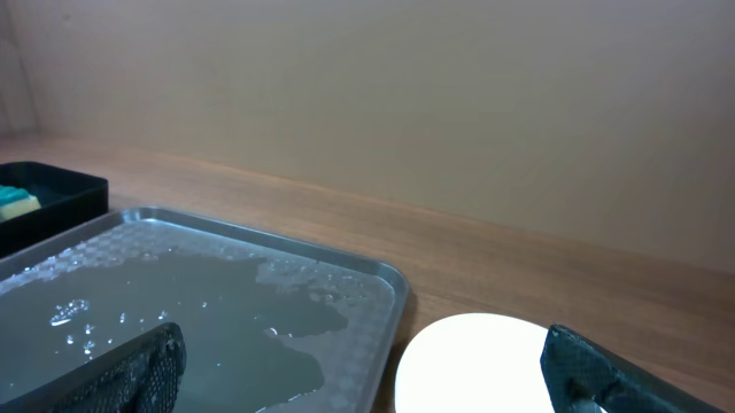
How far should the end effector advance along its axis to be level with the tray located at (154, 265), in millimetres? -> roughly 282mm
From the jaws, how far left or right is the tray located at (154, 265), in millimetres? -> left by 241mm
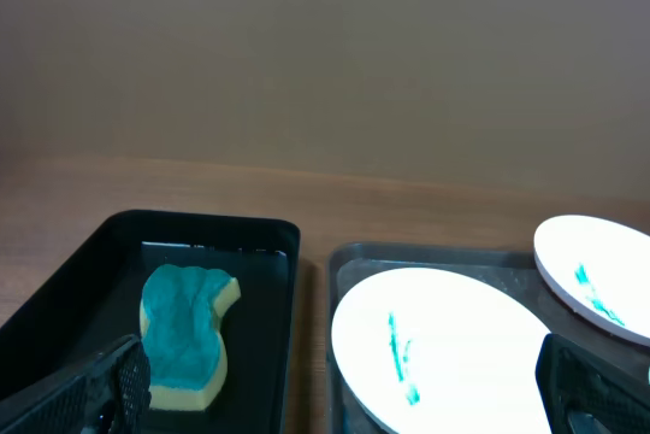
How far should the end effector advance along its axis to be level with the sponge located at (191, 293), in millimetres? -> roughly 179mm
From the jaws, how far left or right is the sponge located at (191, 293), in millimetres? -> left by 119mm
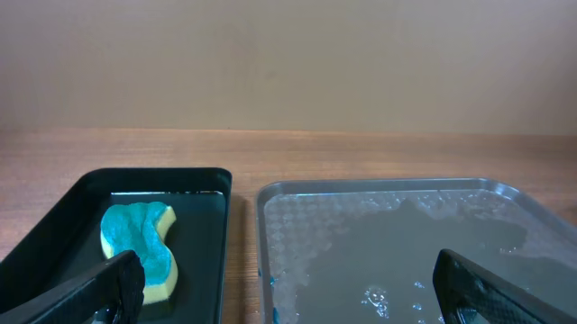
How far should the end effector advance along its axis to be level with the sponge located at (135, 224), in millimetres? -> roughly 173mm
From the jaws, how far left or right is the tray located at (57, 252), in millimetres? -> left by 241mm
